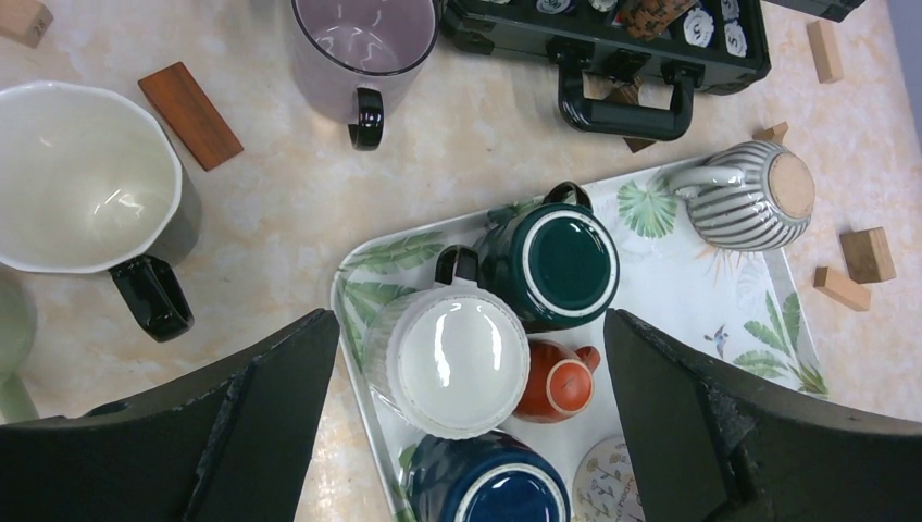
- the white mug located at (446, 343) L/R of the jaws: left
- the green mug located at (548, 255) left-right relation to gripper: right
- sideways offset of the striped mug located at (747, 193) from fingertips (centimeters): 23.8 right
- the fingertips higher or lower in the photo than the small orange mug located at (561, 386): higher
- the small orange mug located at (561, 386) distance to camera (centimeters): 32.0
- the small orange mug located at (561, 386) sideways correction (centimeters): 6.3 right
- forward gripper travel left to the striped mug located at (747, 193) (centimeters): 22.1
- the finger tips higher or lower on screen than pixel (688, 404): higher
